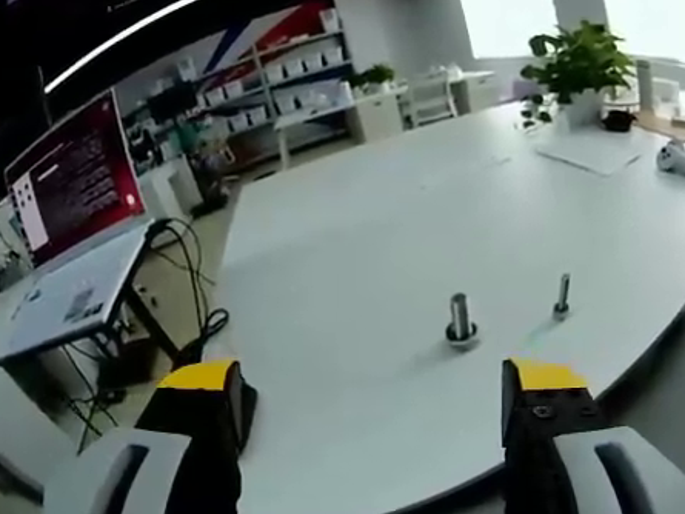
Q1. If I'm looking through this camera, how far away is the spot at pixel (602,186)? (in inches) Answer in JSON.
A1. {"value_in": 19.3}

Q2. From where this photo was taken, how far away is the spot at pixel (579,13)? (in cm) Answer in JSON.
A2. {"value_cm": 153.2}

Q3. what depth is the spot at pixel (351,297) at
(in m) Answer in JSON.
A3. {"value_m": 0.483}

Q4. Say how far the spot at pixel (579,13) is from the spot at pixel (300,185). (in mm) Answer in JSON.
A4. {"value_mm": 2718}

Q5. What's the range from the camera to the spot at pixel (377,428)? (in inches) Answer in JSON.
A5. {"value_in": 11.5}

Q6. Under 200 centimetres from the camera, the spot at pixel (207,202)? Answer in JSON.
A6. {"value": false}

